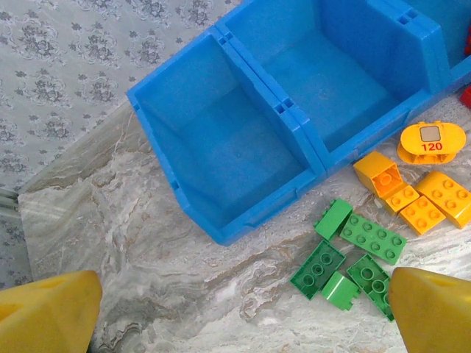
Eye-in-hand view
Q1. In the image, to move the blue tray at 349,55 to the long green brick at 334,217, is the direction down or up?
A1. Down.

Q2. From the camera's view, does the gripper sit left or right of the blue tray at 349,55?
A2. Left.

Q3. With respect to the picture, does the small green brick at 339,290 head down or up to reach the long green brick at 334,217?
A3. Up.

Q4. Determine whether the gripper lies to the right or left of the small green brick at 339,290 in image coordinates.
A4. Left.

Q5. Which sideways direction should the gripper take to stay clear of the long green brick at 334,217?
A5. Left.

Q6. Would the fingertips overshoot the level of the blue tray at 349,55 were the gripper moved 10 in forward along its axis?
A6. No.

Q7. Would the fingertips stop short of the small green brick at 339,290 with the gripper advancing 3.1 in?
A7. Yes.

